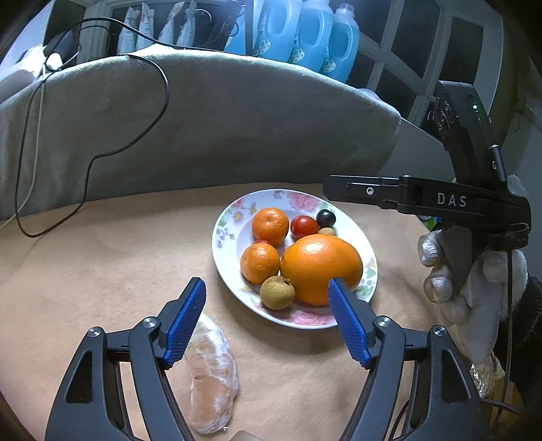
farther from viewpoint the surface at 254,335 vs the peeled citrus segment at 210,377 - the surface at 254,335
sensor-to-tan cloth-covered tabletop at 102,271 distance - 6.3 in
farther target (the surface at 116,329, the surface at 428,153) - the surface at 428,153
the surface at 253,123 depth estimate - 9.9 in
the surface at 286,297 camera distance - 5.8 in
the surface at 294,73 depth estimate - 8.5 in
